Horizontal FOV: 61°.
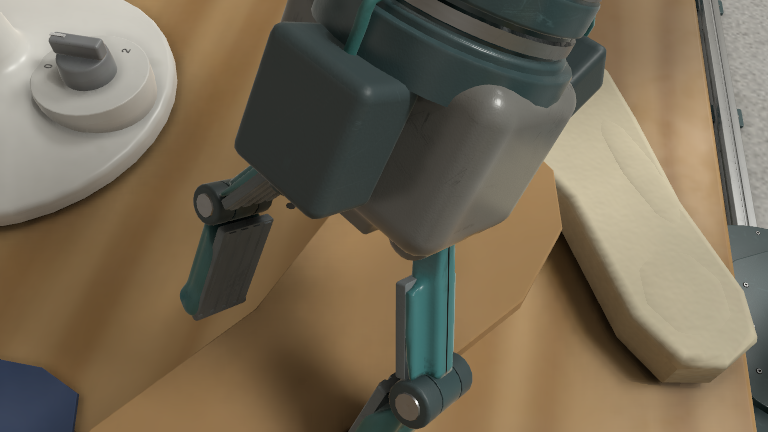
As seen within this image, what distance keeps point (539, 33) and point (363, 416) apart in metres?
0.125

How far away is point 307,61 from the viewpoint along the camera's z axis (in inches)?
5.55

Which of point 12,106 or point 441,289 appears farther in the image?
point 12,106

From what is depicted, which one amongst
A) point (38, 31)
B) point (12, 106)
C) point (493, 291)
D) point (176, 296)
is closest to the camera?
point (493, 291)

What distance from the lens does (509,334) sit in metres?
0.346

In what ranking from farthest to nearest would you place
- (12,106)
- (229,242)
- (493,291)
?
1. (12,106)
2. (493,291)
3. (229,242)

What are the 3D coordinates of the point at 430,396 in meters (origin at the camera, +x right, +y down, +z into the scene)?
(0.013, 0.052, 0.187)

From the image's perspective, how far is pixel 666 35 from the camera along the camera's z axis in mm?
488

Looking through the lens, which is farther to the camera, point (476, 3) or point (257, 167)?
point (257, 167)

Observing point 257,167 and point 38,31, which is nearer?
point 257,167

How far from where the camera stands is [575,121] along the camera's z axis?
394 mm

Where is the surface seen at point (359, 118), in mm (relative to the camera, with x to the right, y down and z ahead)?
(-5, -21, 137)

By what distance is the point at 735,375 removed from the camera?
33.7cm

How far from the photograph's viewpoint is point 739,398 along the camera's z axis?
1.084 feet

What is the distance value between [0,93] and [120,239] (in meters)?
0.115

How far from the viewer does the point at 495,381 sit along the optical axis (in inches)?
13.04

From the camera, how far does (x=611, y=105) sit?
0.403 m

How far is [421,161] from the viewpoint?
154 millimetres

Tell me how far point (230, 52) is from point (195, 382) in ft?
0.948

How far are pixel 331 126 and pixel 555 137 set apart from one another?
0.069m

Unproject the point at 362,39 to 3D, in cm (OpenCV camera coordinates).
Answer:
(-0.5, -3.9, 14.6)

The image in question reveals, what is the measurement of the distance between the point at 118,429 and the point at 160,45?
29.2 cm

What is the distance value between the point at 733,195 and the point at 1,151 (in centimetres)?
148.8
